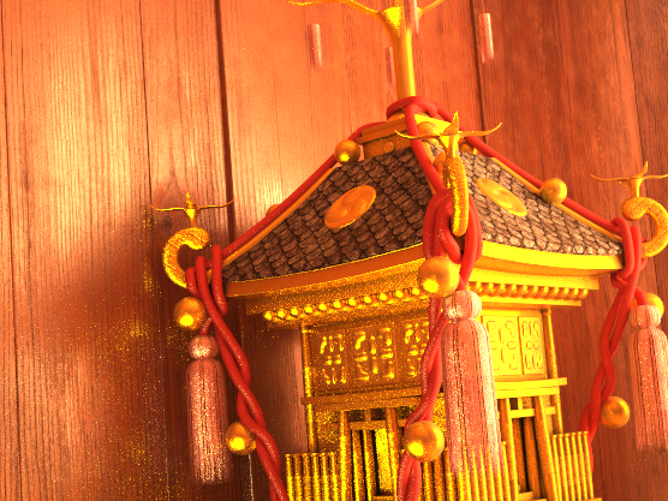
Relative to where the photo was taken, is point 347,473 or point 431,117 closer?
point 347,473

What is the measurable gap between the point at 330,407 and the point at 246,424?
0.13m

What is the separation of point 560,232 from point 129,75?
728mm

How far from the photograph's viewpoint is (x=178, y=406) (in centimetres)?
169

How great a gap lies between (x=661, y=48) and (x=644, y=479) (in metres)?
1.22

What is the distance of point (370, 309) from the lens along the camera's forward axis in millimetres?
1536

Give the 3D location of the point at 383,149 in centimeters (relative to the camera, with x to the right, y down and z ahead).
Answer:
(8, -16, 169)

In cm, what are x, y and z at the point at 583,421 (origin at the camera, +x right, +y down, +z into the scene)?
(41, 28, 174)

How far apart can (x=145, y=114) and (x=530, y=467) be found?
826 mm

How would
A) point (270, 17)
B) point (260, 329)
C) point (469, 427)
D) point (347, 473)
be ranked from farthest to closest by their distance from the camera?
1. point (270, 17)
2. point (260, 329)
3. point (347, 473)
4. point (469, 427)

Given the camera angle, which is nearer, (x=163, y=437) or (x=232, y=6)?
(x=163, y=437)

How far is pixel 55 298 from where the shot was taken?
1.55 meters

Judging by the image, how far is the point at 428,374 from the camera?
1.38 m

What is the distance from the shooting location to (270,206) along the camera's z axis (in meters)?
1.73

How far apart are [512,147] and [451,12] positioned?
0.35m

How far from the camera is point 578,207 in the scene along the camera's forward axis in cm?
172

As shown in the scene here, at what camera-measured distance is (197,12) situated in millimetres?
1857

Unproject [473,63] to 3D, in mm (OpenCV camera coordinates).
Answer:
(325, -435, 2492)

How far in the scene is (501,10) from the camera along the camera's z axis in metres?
2.60

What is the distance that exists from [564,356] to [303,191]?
1.13m

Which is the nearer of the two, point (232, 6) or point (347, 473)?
point (347, 473)

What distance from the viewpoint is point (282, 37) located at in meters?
2.01

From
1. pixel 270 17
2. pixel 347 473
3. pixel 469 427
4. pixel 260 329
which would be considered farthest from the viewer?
pixel 270 17
